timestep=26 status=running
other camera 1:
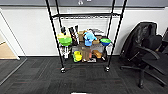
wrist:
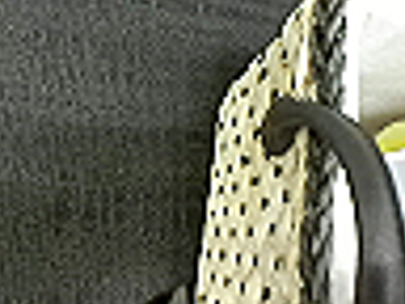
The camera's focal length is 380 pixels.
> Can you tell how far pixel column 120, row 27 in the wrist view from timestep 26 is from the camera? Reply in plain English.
Pixel column 120, row 27 in the wrist view from timestep 26 appears at a camera distance of 0.317 m.
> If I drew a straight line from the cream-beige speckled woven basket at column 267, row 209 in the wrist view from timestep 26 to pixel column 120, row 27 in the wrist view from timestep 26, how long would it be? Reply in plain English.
A string stretched from the cream-beige speckled woven basket at column 267, row 209 in the wrist view from timestep 26 to pixel column 120, row 27 in the wrist view from timestep 26 would measure 0.210 m.
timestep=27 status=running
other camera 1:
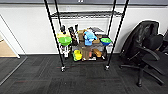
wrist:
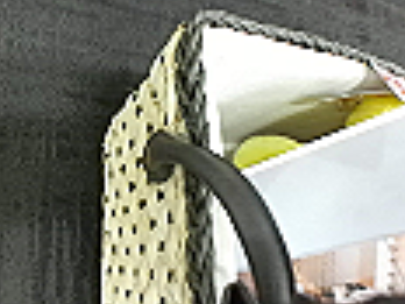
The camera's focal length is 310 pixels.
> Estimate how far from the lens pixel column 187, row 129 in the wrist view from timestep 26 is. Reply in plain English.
The distance between the camera and pixel column 187, row 129 in the wrist view from timestep 26 comes out to 0.311 m.
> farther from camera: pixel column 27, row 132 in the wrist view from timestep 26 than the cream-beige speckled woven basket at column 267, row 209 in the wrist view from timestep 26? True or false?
True
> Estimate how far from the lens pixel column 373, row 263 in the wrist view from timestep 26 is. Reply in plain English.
The range from the camera to pixel column 373, row 263 in the wrist view from timestep 26 is 0.088 m.
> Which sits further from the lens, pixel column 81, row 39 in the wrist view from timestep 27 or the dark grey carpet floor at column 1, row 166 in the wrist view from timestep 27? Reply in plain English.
For the dark grey carpet floor at column 1, row 166 in the wrist view from timestep 27 versus pixel column 81, row 39 in the wrist view from timestep 27, the deeper object is pixel column 81, row 39 in the wrist view from timestep 27.
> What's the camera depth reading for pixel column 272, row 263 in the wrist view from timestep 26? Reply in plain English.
Looking through the camera, pixel column 272, row 263 in the wrist view from timestep 26 is about 0.174 m away.
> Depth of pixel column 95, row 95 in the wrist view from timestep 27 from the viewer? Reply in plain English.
As far as I can tell, pixel column 95, row 95 in the wrist view from timestep 27 is 0.356 m from the camera.
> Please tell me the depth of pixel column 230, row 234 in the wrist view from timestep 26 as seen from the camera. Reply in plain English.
Pixel column 230, row 234 in the wrist view from timestep 26 sits 0.238 m from the camera.
